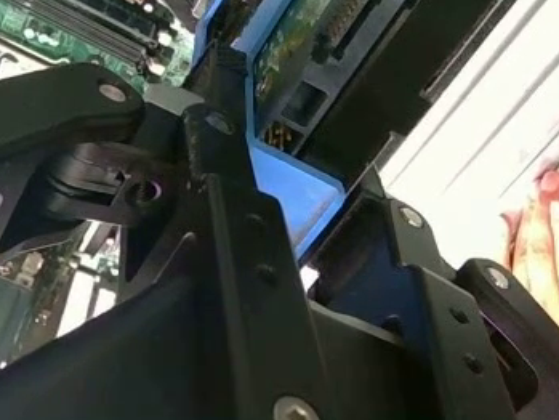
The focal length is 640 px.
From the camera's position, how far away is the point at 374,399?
0.09 meters

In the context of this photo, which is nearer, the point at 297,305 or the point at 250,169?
the point at 297,305

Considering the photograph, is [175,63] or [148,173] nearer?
[148,173]

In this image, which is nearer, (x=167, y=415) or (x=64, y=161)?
(x=167, y=415)

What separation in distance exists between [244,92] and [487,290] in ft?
0.21

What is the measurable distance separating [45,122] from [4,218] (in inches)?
0.68

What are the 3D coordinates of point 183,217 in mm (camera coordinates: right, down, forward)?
(-15, 1, 100)

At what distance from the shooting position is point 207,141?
0.363 feet

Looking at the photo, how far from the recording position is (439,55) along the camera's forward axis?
0.12 meters

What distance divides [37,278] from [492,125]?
1.176ft

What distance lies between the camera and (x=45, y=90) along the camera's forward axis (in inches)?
3.86

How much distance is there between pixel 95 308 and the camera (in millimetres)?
490

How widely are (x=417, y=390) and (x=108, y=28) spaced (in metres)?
0.35

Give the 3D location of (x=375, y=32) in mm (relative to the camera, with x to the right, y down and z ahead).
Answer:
(18, -33, 119)

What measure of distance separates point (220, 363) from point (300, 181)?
0.06 metres

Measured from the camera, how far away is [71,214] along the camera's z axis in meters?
0.11

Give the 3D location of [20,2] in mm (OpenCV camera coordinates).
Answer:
(-161, -128, 373)

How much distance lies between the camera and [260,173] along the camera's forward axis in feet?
0.41

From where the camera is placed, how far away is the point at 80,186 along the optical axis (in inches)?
4.20

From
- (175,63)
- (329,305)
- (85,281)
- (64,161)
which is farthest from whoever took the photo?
(85,281)

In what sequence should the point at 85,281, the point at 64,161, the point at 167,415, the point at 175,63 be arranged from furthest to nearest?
the point at 85,281, the point at 175,63, the point at 64,161, the point at 167,415

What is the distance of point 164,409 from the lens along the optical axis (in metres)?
0.07
